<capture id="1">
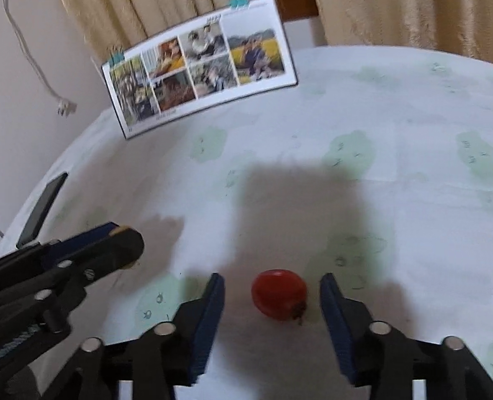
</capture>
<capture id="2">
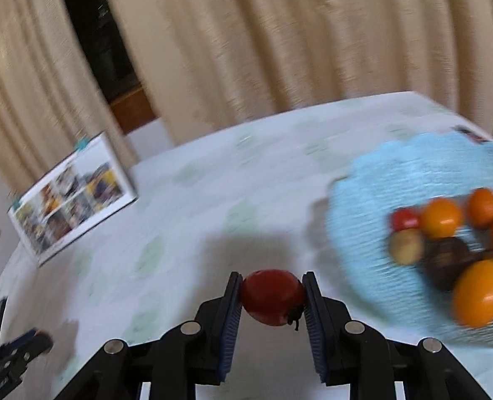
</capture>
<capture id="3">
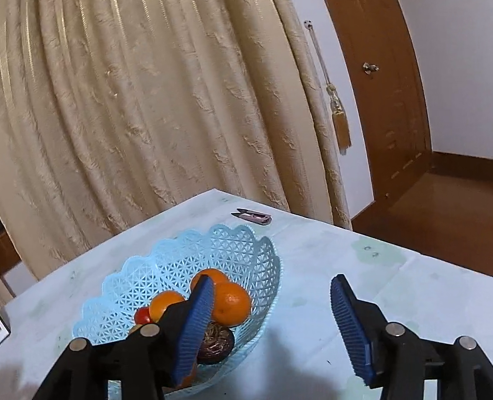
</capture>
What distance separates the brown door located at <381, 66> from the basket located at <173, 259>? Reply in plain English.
Straight-line distance, the brown door located at <381, 66> to the basket located at <173, 259>: 1708 mm.
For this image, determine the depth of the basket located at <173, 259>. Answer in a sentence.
The camera is separated from the basket located at <173, 259> by 296 mm.
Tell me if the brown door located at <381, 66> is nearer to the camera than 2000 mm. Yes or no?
yes
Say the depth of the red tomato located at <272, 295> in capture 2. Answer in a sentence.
The distance between the lens and the red tomato located at <272, 295> in capture 2 is 101 mm.
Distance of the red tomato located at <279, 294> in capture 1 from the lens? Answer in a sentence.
From the lens, the red tomato located at <279, 294> in capture 1 is about 117 mm away.
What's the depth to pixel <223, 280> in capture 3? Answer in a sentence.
The picture puts pixel <223, 280> in capture 3 at a depth of 236 mm.
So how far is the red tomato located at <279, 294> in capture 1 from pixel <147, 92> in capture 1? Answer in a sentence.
Going straight from the red tomato located at <279, 294> in capture 1 to pixel <147, 92> in capture 1 covers 370 mm.
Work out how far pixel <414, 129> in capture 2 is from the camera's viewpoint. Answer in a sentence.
Looking through the camera, pixel <414, 129> in capture 2 is about 321 mm away.
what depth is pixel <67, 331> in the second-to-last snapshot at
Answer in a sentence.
Relative to the camera, pixel <67, 331> in the second-to-last snapshot sits at a depth of 240 mm.
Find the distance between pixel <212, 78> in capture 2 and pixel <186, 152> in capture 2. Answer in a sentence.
The distance separating pixel <212, 78> in capture 2 and pixel <186, 152> in capture 2 is roughly 248 mm.
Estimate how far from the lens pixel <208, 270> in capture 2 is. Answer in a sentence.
From the look of it, pixel <208, 270> in capture 2 is 247 mm from the camera.
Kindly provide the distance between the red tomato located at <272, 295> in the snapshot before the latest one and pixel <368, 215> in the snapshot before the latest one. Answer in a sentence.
In the real scene, the red tomato located at <272, 295> in the snapshot before the latest one and pixel <368, 215> in the snapshot before the latest one are separated by 131 mm, point to point.
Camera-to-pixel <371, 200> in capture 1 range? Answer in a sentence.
Looking through the camera, pixel <371, 200> in capture 1 is about 163 mm away.
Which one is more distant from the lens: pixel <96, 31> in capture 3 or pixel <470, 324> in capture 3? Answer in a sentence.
Of pixel <96, 31> in capture 3 and pixel <470, 324> in capture 3, the more distant from the viewpoint is pixel <96, 31> in capture 3.
